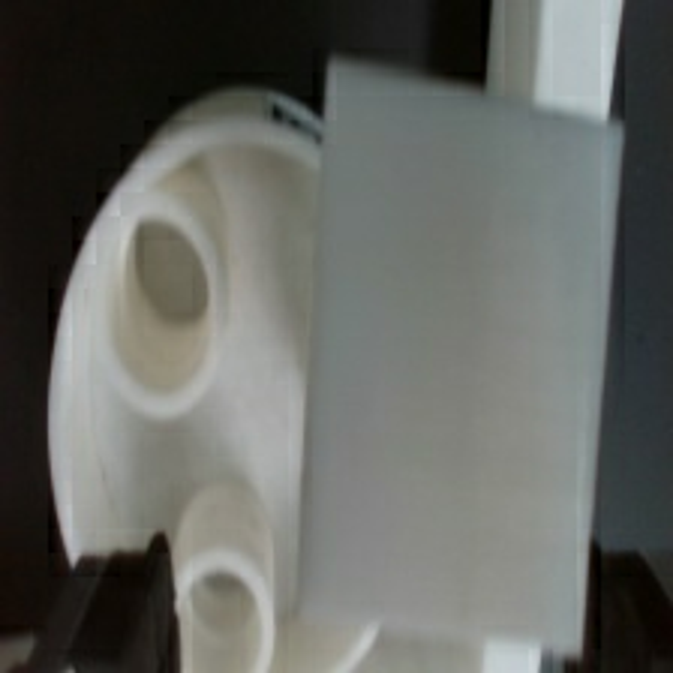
- In terms of distance to the camera, which is greater: the point at (319, 641) or the point at (10, 40)?
- The point at (319, 641)
- Quick sanity check: the point at (166, 596) more than 0.05 m out from the camera? Yes or no?
- Yes
- From the camera, how far is the point at (274, 202)?
- Approximately 0.134 m
- So is the point at (235, 386) further from the camera than 0.2 m, would you say? Yes or no?
- No
- please estimate depth for the point at (115, 428)
- Approximately 0.141 m
- From this vantage point, how far off is the point at (46, 142)?
- Approximately 0.135 m
